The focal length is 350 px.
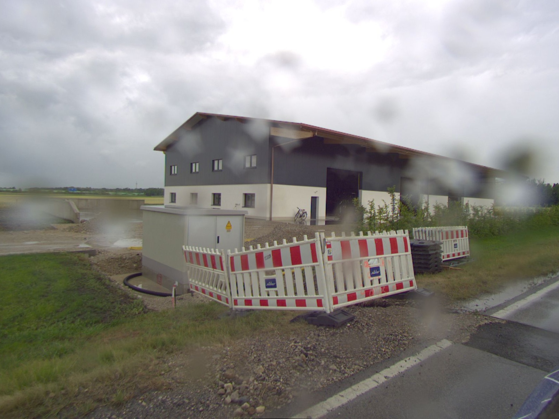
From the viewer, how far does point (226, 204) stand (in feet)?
113

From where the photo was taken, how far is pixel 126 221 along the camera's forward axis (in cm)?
2205

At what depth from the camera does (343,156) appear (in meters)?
35.9

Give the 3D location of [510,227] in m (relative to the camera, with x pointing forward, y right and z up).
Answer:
(20.17, 13.36, -1.00)

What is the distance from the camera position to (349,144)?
36.5 meters

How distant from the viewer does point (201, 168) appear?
1509 inches

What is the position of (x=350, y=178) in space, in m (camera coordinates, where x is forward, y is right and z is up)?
(71.83, 14.68, 6.22)

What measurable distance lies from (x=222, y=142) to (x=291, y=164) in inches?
329

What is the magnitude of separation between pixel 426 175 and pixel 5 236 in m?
46.0

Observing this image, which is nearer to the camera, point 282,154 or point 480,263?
point 480,263

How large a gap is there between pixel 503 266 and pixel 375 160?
105ft

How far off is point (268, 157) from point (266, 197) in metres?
3.28

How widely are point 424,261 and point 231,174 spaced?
86.3 feet

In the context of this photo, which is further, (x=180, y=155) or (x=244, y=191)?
(x=180, y=155)

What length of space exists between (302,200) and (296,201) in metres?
0.78

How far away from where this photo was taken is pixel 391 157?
41698 millimetres

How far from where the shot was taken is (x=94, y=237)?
16384mm

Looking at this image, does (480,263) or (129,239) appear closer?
(480,263)

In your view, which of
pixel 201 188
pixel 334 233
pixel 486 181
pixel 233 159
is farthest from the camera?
pixel 486 181

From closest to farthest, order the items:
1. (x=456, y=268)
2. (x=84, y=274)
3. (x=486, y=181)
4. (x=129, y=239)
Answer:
(x=84, y=274) < (x=456, y=268) < (x=129, y=239) < (x=486, y=181)

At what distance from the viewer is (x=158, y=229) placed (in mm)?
10394

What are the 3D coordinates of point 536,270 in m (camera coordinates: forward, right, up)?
(7.92, 5.82, -1.33)

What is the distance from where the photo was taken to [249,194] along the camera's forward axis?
34.3m
